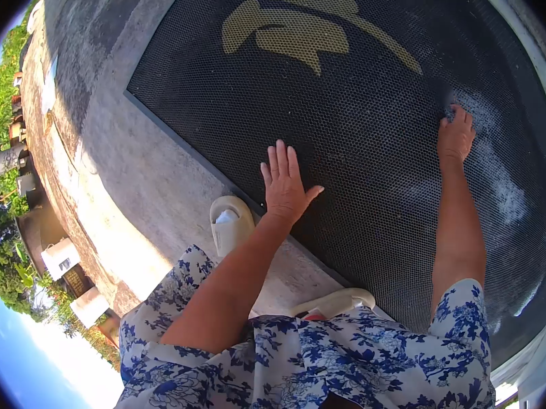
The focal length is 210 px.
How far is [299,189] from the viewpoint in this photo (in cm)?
41.2

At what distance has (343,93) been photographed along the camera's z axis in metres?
0.384

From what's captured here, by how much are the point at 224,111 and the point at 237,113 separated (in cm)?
3.7

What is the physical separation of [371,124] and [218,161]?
384mm

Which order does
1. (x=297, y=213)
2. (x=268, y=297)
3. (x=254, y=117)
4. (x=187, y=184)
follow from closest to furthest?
1. (x=297, y=213)
2. (x=254, y=117)
3. (x=187, y=184)
4. (x=268, y=297)

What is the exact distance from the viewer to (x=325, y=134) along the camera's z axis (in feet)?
1.406

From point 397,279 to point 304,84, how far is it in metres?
0.563

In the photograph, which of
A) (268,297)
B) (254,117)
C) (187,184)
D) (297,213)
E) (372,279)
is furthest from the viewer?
(268,297)

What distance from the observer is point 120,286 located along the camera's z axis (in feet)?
3.821

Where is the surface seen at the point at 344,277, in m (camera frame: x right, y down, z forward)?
(0.204, 0.208, 0.552)

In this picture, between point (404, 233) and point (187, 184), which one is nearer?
point (404, 233)

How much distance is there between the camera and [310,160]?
45.7 centimetres

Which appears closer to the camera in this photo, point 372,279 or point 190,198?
point 372,279

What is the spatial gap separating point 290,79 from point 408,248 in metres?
0.504

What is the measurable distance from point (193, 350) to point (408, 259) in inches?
21.20

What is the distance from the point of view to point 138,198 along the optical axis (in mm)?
682

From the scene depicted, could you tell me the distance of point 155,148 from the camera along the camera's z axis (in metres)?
0.580

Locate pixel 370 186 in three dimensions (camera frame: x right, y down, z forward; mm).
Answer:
(221, -42, 444)

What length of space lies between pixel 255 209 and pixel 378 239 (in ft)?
1.083

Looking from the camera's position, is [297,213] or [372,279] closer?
[297,213]

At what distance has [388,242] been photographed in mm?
473

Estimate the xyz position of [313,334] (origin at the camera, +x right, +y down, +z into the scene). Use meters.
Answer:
(0.053, 0.169, 0.233)

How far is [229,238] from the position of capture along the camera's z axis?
539 mm
